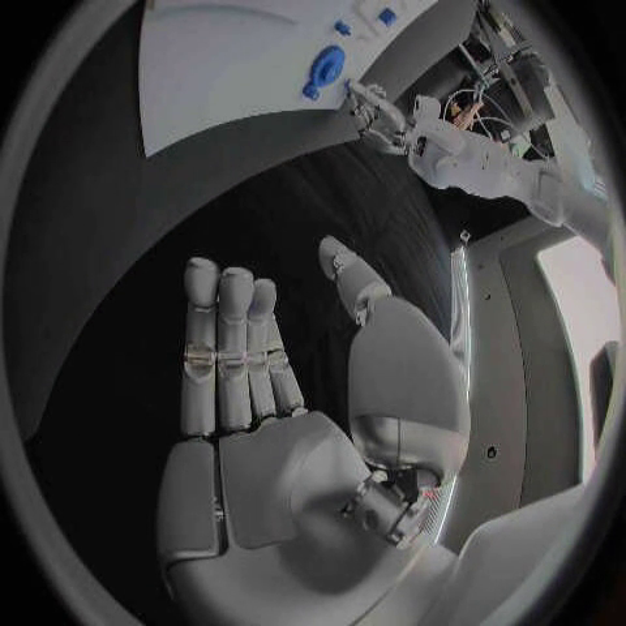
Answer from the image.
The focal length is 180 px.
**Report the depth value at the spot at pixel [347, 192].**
Roughly 42.9 in

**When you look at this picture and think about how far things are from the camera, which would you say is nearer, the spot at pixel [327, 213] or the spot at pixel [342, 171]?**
The spot at pixel [327, 213]

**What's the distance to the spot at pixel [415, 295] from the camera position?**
Roughly 54.8 in

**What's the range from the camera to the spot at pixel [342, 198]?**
Roughly 40.8 in

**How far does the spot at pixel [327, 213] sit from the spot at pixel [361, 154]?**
Roughly 38.9 in

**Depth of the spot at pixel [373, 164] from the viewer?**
Roughly 58.3 in

